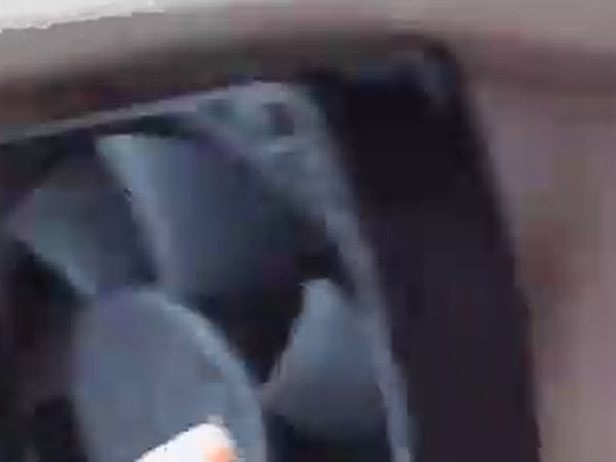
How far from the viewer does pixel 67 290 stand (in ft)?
0.602

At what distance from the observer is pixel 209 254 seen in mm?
161

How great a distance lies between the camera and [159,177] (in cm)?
16.3

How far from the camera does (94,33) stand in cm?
12.3

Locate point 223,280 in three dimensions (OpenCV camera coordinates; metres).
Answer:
(-0.012, 0.007, 0.160)

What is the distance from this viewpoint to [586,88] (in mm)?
186

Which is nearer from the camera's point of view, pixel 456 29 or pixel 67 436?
pixel 456 29

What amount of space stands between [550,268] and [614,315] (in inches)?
0.55

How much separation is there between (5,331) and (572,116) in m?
0.109

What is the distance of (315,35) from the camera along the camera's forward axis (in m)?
0.132

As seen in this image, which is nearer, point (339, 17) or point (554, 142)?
point (339, 17)

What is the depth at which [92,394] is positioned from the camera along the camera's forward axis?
0.182 m

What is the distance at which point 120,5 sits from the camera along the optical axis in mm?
109

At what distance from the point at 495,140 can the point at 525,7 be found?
3.39 inches

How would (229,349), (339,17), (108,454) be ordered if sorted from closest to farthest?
(339,17), (229,349), (108,454)

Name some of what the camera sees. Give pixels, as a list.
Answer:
- fan (181, 313)

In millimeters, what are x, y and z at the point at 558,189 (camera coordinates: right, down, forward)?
(43, -7, 191)

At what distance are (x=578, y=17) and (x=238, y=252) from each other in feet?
0.216
